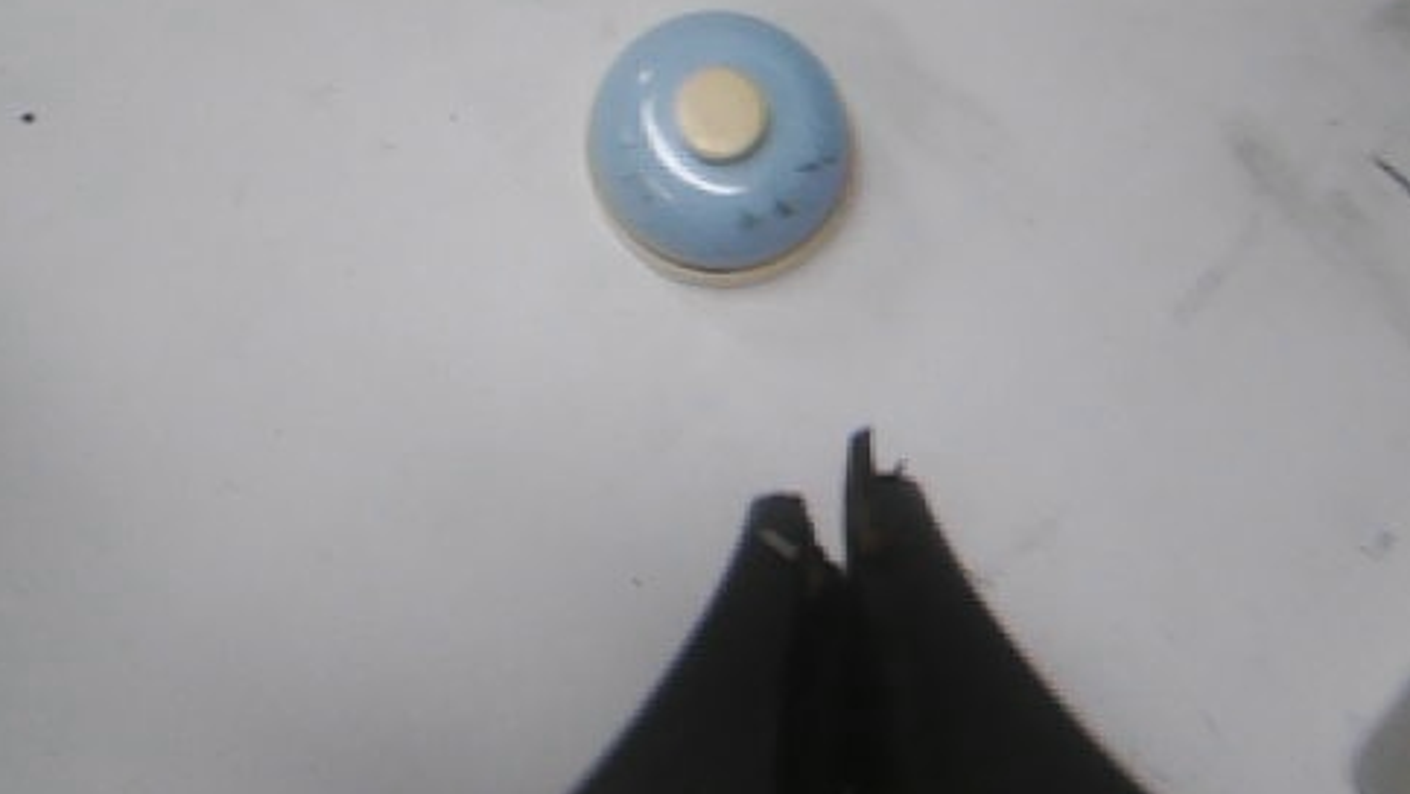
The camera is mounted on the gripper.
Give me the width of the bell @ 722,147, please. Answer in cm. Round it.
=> 6 cm
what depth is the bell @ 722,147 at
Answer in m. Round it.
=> 0.30 m
